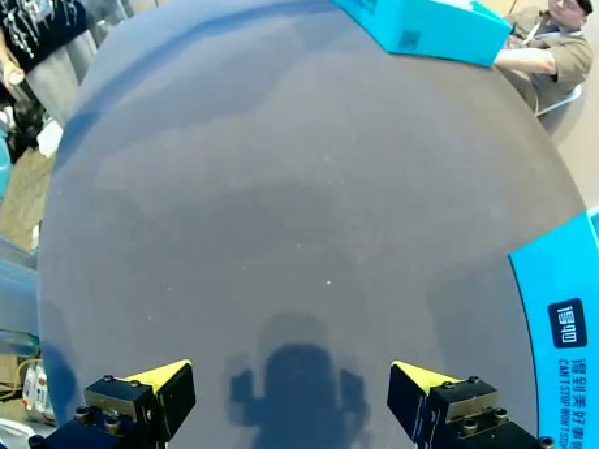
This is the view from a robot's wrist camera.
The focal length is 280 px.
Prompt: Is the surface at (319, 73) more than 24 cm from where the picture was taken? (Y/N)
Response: Y

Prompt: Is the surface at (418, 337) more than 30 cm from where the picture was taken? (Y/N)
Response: N

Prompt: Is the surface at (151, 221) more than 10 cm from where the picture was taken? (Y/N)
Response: Y

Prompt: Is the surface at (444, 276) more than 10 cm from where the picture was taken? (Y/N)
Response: Y

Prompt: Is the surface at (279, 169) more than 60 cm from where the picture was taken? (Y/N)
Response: N

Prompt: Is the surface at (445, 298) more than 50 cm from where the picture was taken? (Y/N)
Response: N

